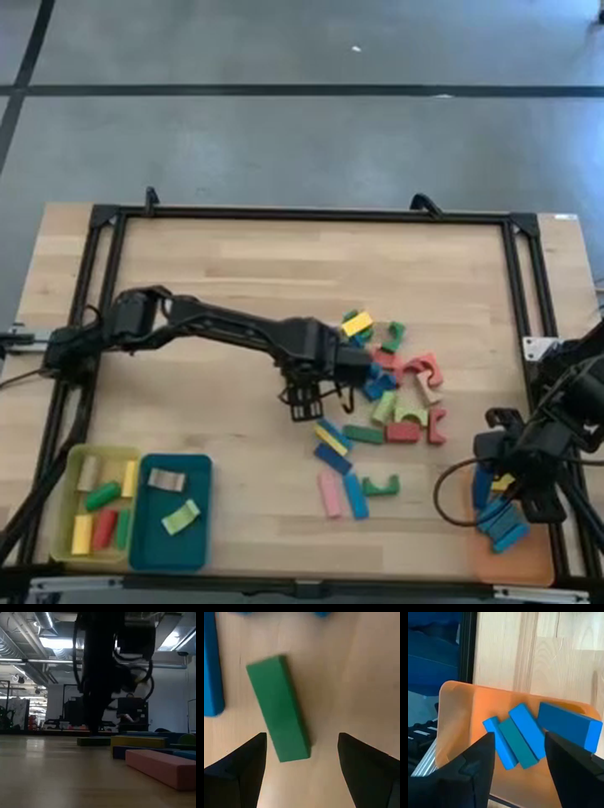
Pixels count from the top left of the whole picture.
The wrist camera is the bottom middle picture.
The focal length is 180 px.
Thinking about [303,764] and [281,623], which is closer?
[281,623]

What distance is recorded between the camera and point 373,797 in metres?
0.07

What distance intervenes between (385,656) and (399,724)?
0.05 metres

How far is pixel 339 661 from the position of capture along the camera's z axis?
11.7 centimetres

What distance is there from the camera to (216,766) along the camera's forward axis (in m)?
0.06

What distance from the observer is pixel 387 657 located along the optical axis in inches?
4.48

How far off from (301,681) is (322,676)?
0.01 metres

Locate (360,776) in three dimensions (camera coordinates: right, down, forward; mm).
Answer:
(26, 30, 82)

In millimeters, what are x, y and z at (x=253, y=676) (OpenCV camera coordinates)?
(-32, -22, 111)

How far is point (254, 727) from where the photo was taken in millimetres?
140

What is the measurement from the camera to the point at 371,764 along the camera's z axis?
0.07 meters

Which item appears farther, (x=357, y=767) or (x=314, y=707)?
(x=314, y=707)

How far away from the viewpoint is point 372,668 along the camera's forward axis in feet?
0.38

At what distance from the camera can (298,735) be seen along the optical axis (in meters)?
0.12

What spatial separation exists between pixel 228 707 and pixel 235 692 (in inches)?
0.61

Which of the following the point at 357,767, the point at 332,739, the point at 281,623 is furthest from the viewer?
the point at 332,739

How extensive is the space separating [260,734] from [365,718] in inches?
2.91

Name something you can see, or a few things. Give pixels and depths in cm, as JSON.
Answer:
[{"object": "green block", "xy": [279, 707], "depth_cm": 11.6}]
